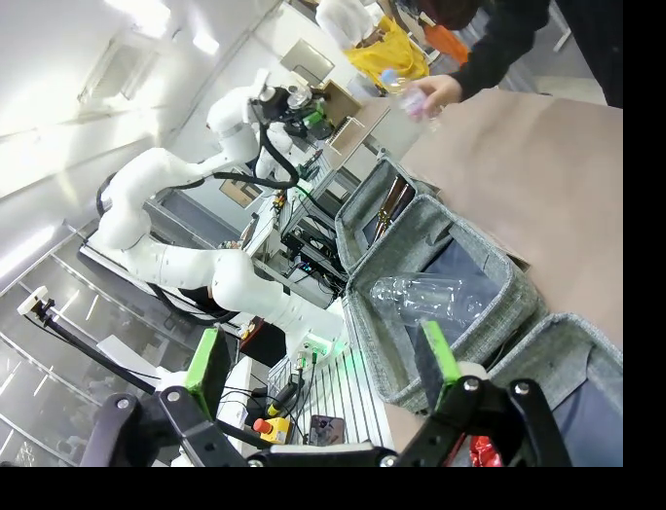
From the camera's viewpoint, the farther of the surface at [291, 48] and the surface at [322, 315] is the surface at [291, 48].
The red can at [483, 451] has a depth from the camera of 264 mm.
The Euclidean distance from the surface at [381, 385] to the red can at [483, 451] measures 166 mm.
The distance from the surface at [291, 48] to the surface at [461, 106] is 4992 mm.
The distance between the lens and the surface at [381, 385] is 412 mm.
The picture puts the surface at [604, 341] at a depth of 196 mm.
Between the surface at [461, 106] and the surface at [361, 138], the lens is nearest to the surface at [461, 106].
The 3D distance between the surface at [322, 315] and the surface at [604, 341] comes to 837 mm.
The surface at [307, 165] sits 2789 mm from the camera.
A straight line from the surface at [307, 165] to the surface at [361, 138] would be 796 mm long.
